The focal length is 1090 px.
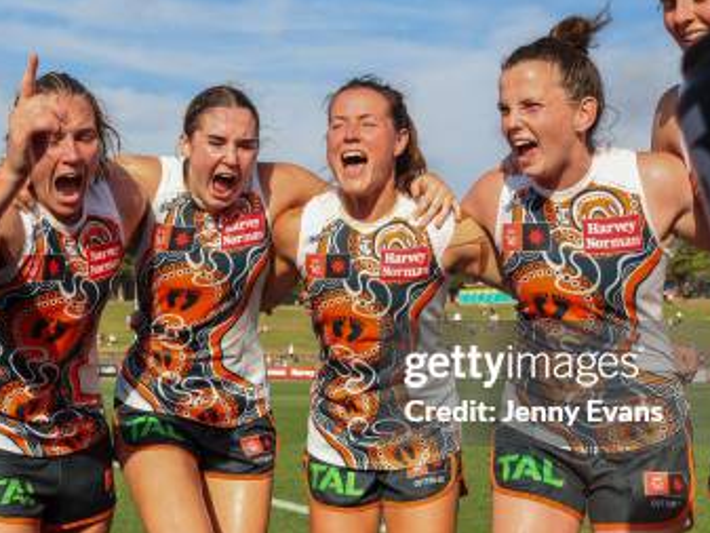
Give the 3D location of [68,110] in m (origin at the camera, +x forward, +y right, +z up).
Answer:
(4.49, -1.20, 0.65)

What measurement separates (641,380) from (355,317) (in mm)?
1216

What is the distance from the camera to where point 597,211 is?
4.46 m

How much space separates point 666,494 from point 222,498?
1.90m

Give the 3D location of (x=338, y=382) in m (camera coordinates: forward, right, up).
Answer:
(4.86, -0.08, -0.51)

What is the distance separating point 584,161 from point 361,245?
1021 mm

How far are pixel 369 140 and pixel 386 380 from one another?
1.06 meters

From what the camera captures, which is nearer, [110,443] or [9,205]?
[9,205]

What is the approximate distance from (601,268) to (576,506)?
3.06 feet

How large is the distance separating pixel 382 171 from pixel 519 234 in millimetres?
715

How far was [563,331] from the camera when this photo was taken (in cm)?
446

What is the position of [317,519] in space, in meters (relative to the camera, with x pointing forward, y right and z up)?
(4.78, -0.17, -1.10)

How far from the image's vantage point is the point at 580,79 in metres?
4.57

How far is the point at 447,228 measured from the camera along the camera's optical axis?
491 cm

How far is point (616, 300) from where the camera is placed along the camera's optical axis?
4415mm

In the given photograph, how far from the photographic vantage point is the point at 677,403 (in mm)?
4449

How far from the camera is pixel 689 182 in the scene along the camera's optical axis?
4.48 meters

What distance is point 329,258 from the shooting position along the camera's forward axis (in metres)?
4.90

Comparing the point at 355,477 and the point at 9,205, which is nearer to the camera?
the point at 9,205

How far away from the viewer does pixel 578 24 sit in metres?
4.88
